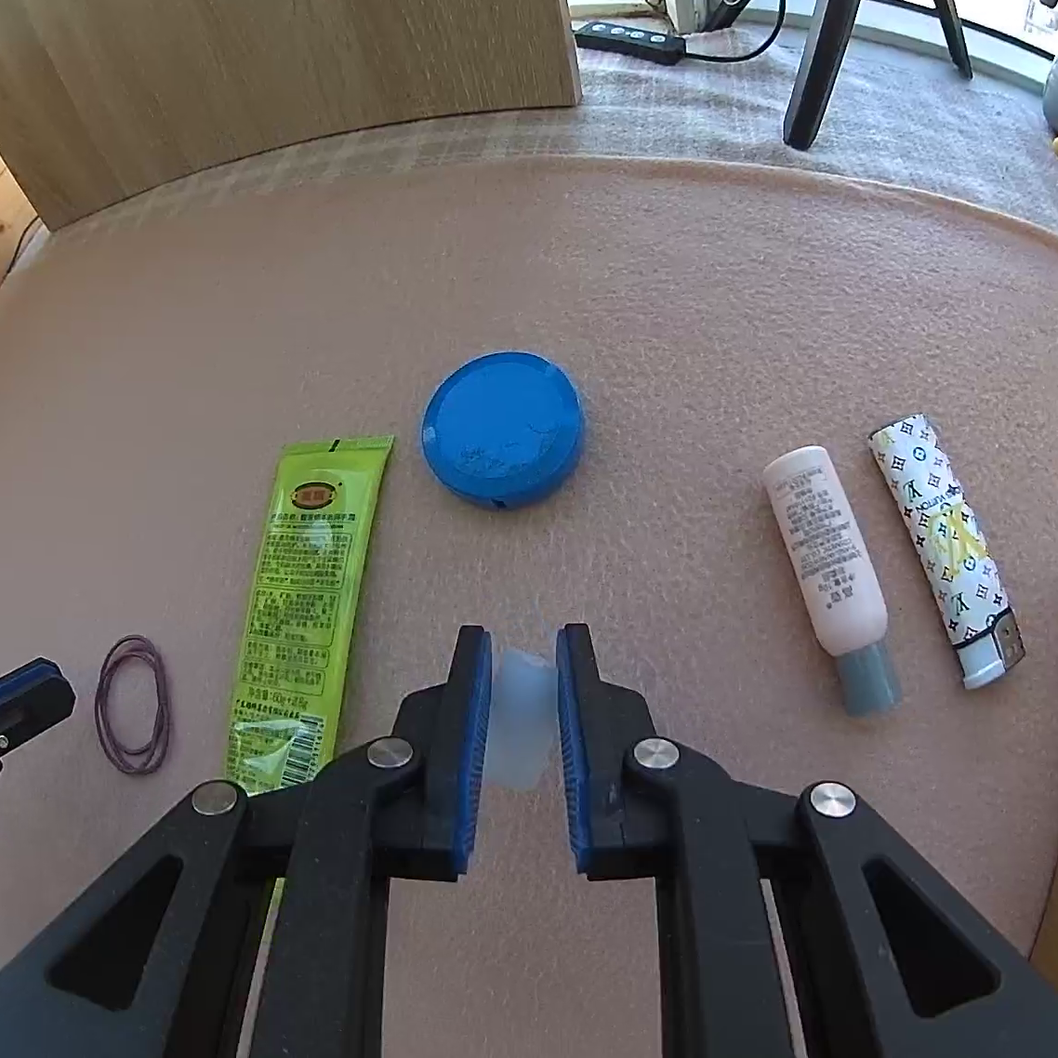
The distance separating the round blue lid at (506, 426) and the green tube at (320, 518) is roughly 68 millimetres.
To fit around the round blue lid at (506, 426), the fingers should spread 50 millimetres.
The z-distance from the camera to the round blue lid at (506, 426) is 171 millimetres.
The distance from the camera to the green tube at (320, 518) is 181 millimetres.
